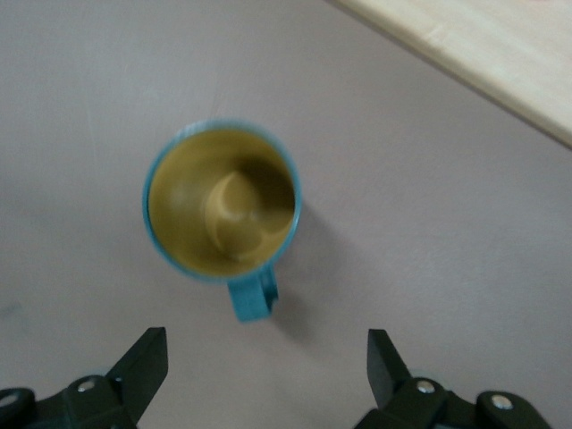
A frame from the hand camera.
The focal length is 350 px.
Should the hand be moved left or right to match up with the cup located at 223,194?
left

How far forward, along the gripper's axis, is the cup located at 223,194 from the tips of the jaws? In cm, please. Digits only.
10.7

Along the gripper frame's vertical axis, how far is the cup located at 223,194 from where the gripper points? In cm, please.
up 7.1

